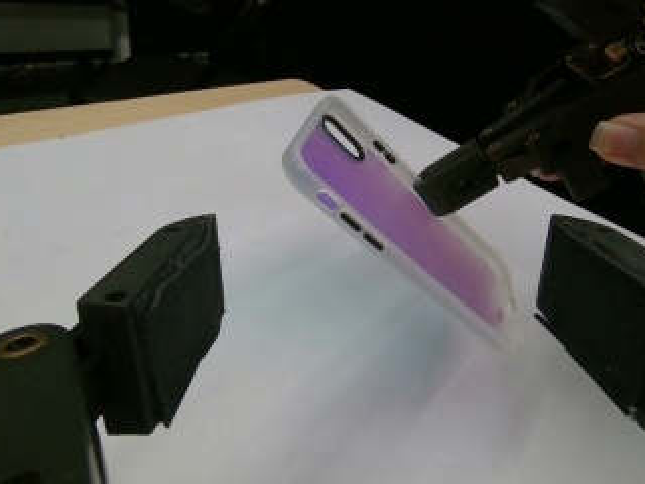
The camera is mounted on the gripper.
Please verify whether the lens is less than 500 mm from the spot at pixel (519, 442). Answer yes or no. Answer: Yes.
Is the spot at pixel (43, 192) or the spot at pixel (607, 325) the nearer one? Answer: The spot at pixel (607, 325).
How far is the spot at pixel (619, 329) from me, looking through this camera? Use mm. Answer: 76 mm.
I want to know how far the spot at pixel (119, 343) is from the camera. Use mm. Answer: 70 mm.
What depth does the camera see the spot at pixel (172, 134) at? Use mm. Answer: 436 mm.
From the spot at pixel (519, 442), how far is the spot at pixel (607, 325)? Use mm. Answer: 197 mm.
